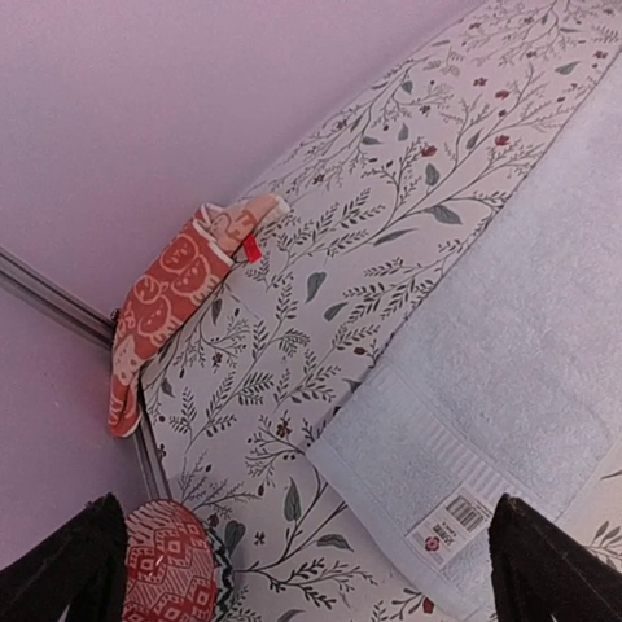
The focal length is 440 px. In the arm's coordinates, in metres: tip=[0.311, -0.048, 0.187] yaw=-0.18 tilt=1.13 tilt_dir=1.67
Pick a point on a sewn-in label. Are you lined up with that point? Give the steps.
Sewn-in label: pixel (461, 517)
Going straight down, the gripper lands at: (464, 545)
Offset right in the picture: about 0.000 m
Offset up in the picture: about 0.018 m
Picture right, in the arm's axes = (cos(yaw), sin(yaw)) = (cos(-0.18), sin(-0.18)) = (0.984, -0.179)
Picture up, in the arm's axes = (-sin(yaw), cos(yaw)) = (0.179, 0.984)
Move = offset right * picture right + offset up * picture up = 0.000 * (0.984, -0.179) + 0.018 * (0.179, 0.984) = (0.003, 0.018) m
New position = tip + move = (0.311, -0.048) + (0.003, 0.018) = (0.314, -0.030) m
Distance to move = sqrt(0.003^2 + 0.018^2) = 0.018 m
Lined up (within 0.02 m)? 0.018 < 0.02, so yes
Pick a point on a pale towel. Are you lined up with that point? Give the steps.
Pale towel: pixel (511, 382)
Going straight down, the gripper lands at: (464, 545)
Offset right in the picture: about 0.043 m
Offset up in the picture: about 0.096 m
Picture right, in the arm's axes = (cos(yaw), sin(yaw)) = (cos(-0.18), sin(-0.18)) = (0.984, -0.179)
Picture up, in the arm's axes = (-sin(yaw), cos(yaw)) = (0.179, 0.984)
Move = offset right * picture right + offset up * picture up = 0.043 * (0.984, -0.179) + 0.096 * (0.179, 0.984) = (0.059, 0.087) m
New position = tip + move = (0.311, -0.048) + (0.059, 0.087) = (0.370, 0.039) m
Distance to move = sqrt(0.059^2 + 0.087^2) = 0.105 m
Lined up (within 0.02 m)? 0.105 >= 0.02, so no
